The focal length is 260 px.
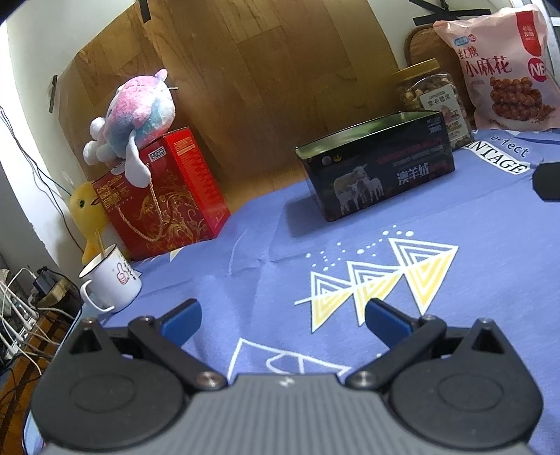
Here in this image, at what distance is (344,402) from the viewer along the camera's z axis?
1.89 inches

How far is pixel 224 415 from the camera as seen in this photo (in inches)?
1.72

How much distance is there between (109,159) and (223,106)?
0.230 meters

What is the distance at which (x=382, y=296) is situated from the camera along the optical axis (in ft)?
0.610

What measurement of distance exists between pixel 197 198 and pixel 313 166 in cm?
21.3

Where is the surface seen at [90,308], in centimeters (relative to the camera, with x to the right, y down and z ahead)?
(-37.8, 13.2, 38.7)

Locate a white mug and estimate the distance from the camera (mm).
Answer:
(112, 278), 330 mm

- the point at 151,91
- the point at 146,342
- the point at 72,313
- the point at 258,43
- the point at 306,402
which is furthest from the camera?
the point at 72,313

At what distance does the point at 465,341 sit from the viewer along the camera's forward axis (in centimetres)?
6.5

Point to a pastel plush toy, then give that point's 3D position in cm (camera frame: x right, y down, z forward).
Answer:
[130,119], at (-23.5, -18.2, 31.1)

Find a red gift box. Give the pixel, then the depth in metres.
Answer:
[168, 193], 0.391 metres

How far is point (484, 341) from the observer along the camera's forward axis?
0.222ft

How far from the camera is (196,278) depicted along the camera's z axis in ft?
1.047

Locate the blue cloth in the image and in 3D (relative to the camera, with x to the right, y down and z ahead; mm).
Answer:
[350, 245], at (64, 5, 253)

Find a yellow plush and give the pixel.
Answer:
(86,210)

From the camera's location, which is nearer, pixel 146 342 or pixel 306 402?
pixel 306 402

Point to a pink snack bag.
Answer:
[504, 67]

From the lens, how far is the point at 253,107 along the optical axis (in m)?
0.431

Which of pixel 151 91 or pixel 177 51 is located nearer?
pixel 151 91

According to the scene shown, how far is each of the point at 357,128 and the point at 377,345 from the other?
13.25 inches

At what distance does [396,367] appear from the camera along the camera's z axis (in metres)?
0.061

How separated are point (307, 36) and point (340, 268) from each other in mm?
397

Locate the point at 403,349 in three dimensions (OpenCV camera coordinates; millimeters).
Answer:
(36, 34, 70)
